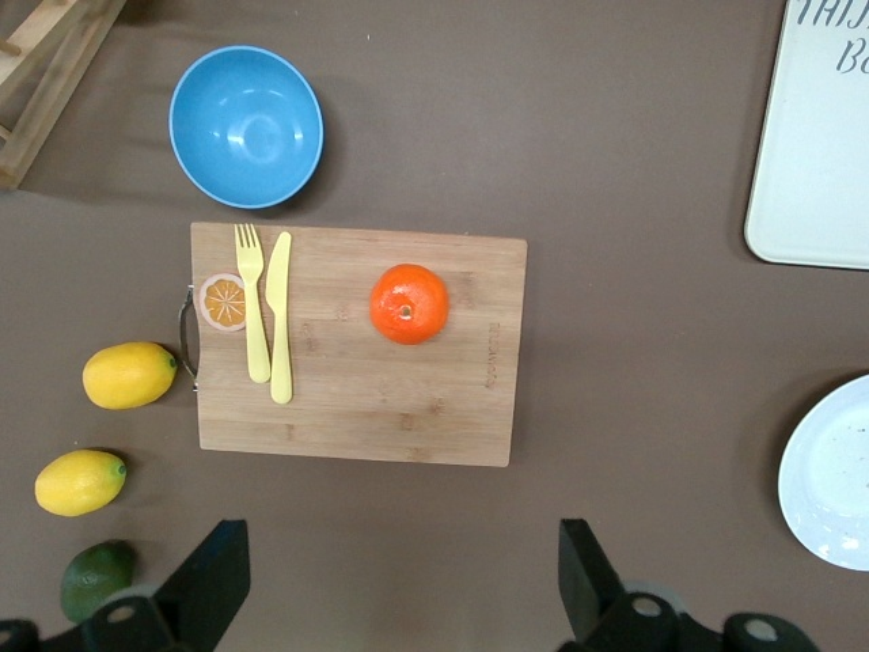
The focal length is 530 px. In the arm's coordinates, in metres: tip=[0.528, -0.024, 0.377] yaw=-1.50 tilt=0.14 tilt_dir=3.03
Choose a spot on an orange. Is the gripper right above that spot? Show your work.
Orange: at (409, 303)
Spot straight below the gripper: (436, 320)
Gap right in the image ≈ -0.023 m
Gap up in the image ≈ 0.018 m
Image right, in the arm's axes = (cos(yaw), sin(yaw)) = (cos(-1.50), sin(-1.50)) = (0.071, -0.997)
Image up, in the arm's axes = (-sin(yaw), cos(yaw)) = (0.997, 0.071)
Move = gap right × image right + gap up × image up = -0.023 × (0.071, -0.997) + 0.018 × (0.997, 0.071) = (0.016, 0.024) m
Goal = tip + move = (0.528, -0.024) + (0.016, 0.024) = (0.544, 0.000) m
Distance to move = √(0.016² + 0.024²) = 0.029 m
Lined up (within 0.02 m)? 0.029 ≥ 0.02, so no
